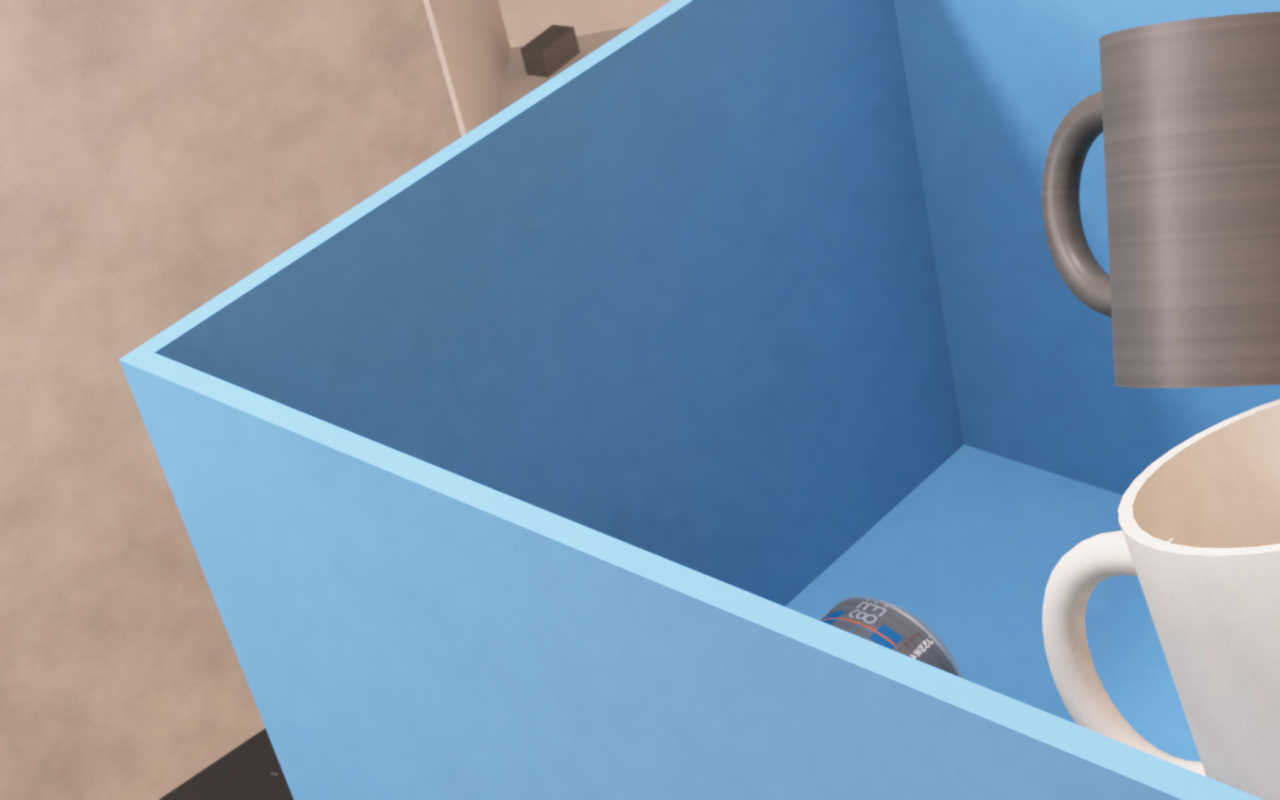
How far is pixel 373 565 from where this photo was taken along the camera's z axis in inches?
20.23

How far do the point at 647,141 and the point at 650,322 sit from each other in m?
0.056

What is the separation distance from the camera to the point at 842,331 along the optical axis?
74.9 centimetres

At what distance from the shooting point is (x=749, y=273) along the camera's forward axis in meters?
0.706

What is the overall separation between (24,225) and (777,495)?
44.8 cm

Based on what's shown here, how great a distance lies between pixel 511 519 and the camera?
0.460 m

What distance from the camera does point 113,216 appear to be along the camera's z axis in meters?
1.060

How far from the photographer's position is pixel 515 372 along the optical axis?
2.105 feet

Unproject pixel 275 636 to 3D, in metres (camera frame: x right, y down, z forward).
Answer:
(-0.093, 0.060, 0.575)

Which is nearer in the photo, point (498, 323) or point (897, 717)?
point (897, 717)

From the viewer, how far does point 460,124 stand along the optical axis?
6.812 ft

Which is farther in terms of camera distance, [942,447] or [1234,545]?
[942,447]

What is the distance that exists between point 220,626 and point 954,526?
0.516 m

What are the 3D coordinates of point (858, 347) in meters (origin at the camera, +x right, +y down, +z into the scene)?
(0.073, -0.018, 0.758)

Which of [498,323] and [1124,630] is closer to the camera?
[498,323]

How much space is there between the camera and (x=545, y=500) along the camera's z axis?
26.15 inches

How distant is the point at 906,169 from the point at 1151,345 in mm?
240

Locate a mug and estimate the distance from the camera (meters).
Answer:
[1192,599], 0.456 meters
